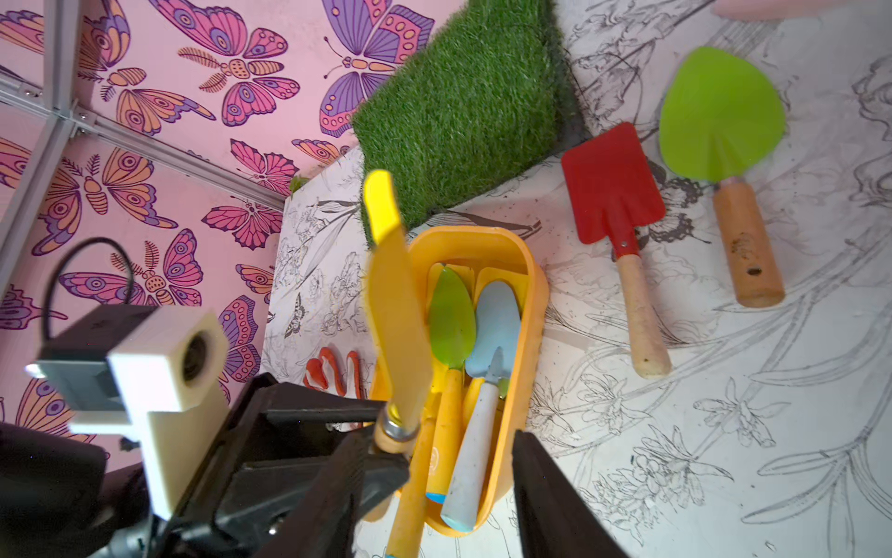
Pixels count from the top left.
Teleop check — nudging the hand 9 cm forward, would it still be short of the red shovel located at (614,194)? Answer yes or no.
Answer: yes
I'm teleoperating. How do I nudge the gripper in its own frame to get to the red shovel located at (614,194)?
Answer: 0.154 m right, 0.022 m up, 0.216 m forward
